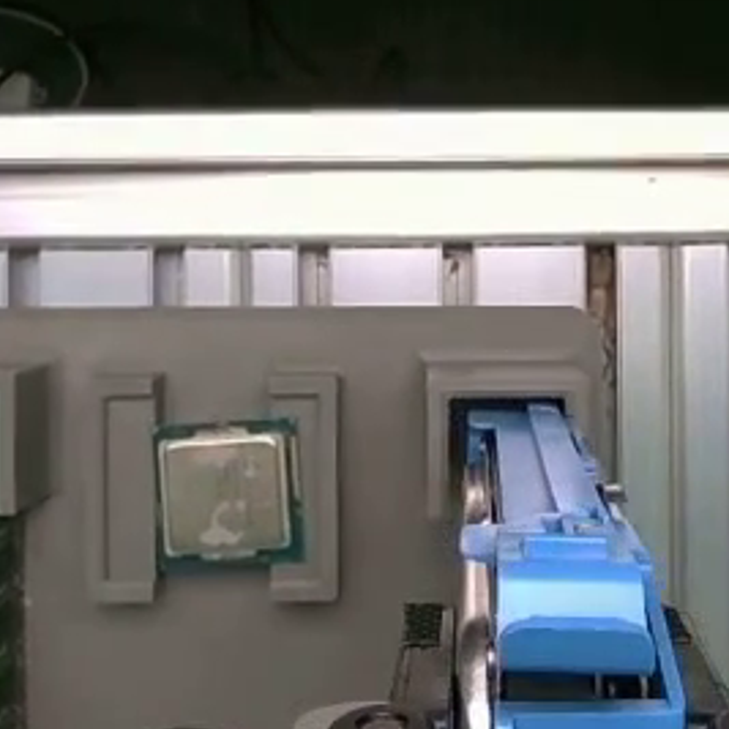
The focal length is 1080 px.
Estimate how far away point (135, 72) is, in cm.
112.4
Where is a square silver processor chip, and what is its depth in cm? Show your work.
Position in the image: (222, 476)
Endpoints: (158, 497), (292, 490)
Apparent span = √((292 - 158)² + (497 - 490)²) = 134 px
True span ≈ 3.4 cm
Depth = focal length · true span / apparent span = 1080 · 3.4 / 134 = 27.4 cm
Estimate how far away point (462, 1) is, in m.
1.135
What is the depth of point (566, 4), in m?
1.139
